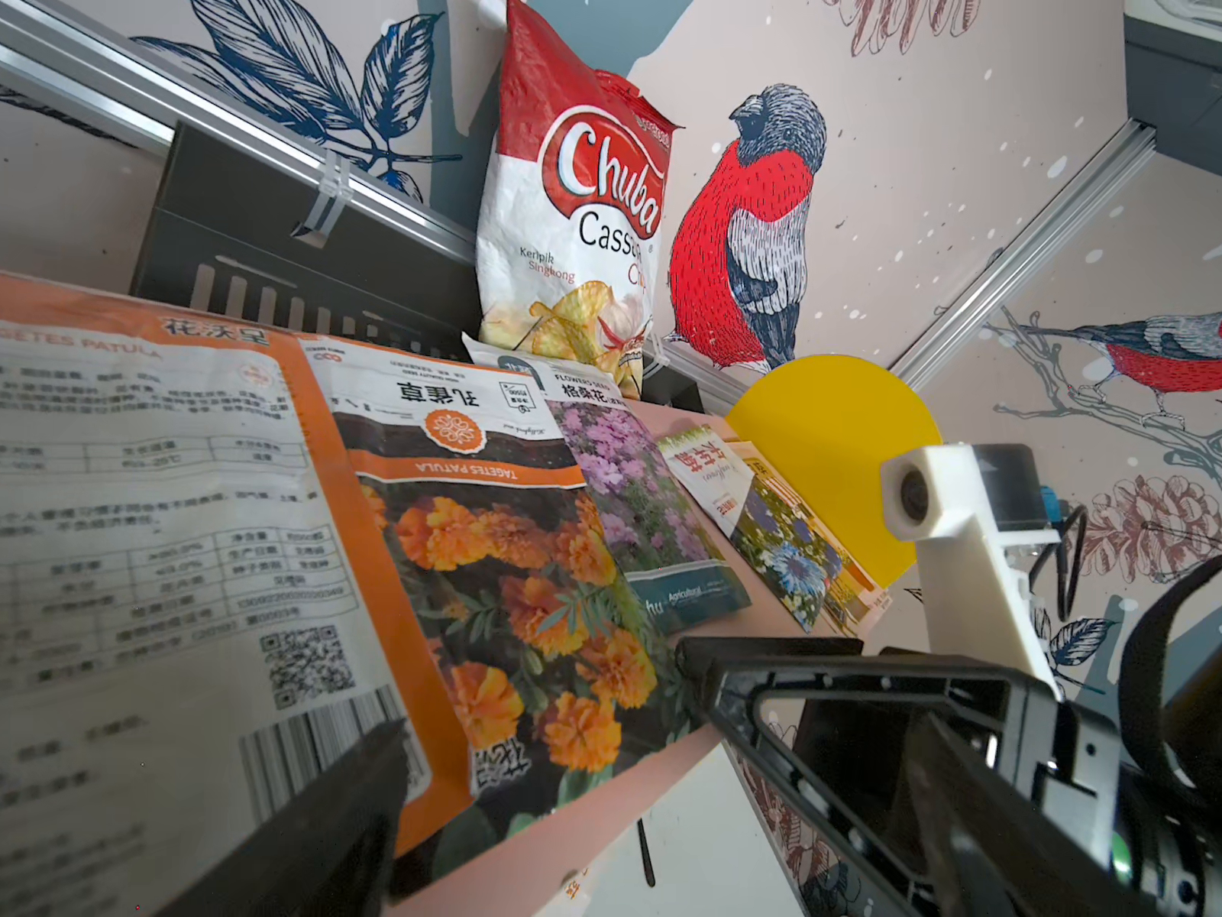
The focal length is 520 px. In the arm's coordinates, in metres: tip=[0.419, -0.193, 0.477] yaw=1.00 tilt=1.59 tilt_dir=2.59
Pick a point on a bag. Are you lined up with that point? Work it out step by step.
Bag: at (569, 234)
Where the gripper would land if it went straight down: (504, 890)
Error right in the image: about -0.083 m, ignoring height (the point only appears right of the landing spot because of the viewpoint)
Error up in the image: about 0.268 m
Image right, in the arm's axes = (cos(yaw), sin(yaw)) = (cos(1.00), sin(1.00)) = (0.540, 0.841)
Image up, in the arm's axes = (-sin(yaw), cos(yaw)) = (-0.841, 0.540)
Move = error right * image right + error up * image up = -0.083 * (0.540, 0.841) + 0.268 * (-0.841, 0.540) = (-0.270, 0.075) m
Goal = tip + move = (0.419, -0.193) + (-0.270, 0.075) = (0.149, -0.118) m
Distance to move = sqrt((-0.270)^2 + 0.075^2) = 0.280 m
Lined up (within 0.02 m)? 0.280 >= 0.02, so no
